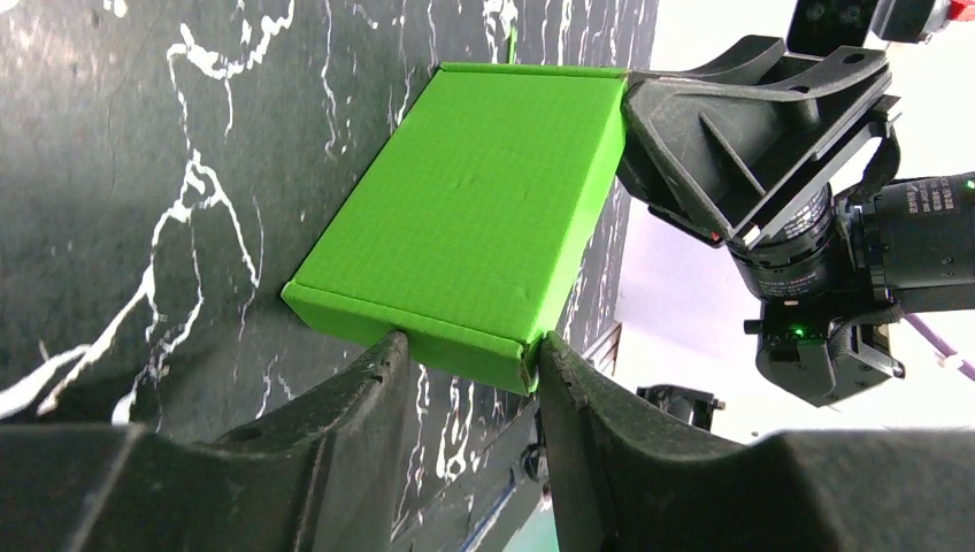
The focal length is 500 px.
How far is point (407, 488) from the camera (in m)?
0.10
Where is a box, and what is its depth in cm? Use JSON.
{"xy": [445, 258], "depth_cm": 15.4}
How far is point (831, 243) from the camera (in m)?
0.28
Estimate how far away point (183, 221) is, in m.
0.12
